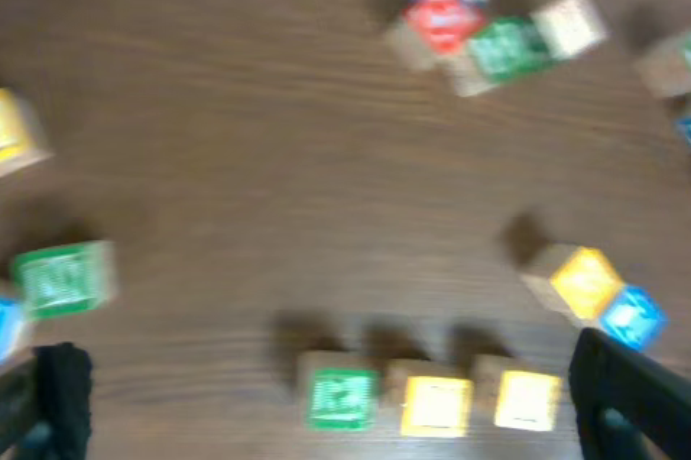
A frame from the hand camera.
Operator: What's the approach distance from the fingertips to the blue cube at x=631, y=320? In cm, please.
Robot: Close to 14.1 cm.
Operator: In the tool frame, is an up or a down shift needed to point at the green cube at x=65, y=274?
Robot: Move the gripper down.
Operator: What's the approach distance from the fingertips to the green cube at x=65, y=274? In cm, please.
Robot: Close to 10.4 cm.
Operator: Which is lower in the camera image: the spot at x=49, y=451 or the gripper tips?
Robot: In the camera image, the spot at x=49, y=451 appears lower than the gripper tips.
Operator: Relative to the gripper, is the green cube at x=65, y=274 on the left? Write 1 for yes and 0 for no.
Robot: 1
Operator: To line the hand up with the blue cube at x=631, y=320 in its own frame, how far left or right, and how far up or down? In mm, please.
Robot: You'd move 183 mm to the right and 109 mm down.
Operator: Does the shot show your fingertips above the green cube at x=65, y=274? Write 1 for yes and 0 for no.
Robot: 0.
